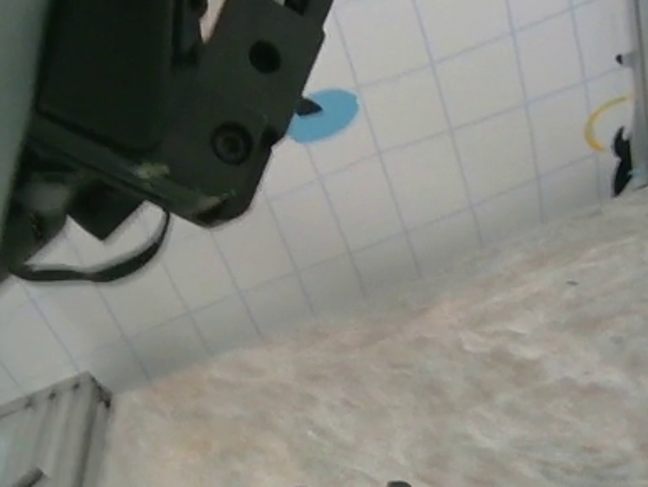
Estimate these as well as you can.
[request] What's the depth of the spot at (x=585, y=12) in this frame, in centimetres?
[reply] 71.5 centimetres
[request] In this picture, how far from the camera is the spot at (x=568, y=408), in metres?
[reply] 0.494 metres
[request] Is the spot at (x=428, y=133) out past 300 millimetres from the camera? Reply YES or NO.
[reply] YES
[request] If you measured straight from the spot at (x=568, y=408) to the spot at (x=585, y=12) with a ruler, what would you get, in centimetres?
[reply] 44.6 centimetres
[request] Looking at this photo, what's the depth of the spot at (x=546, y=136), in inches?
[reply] 30.2 inches
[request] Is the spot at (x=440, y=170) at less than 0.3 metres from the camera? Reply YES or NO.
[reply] NO
